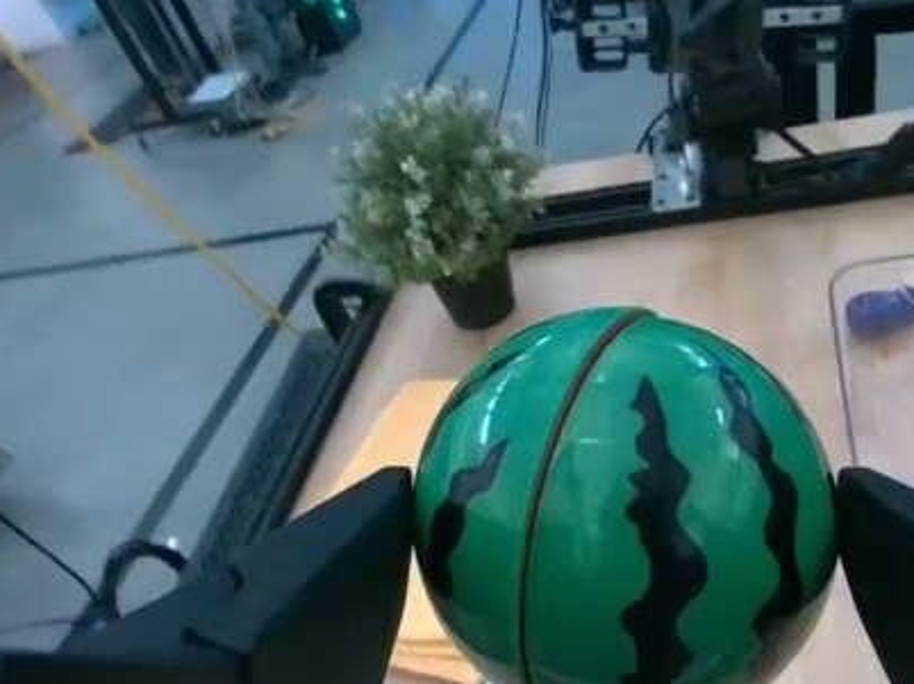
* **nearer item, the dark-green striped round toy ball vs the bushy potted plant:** The dark-green striped round toy ball.
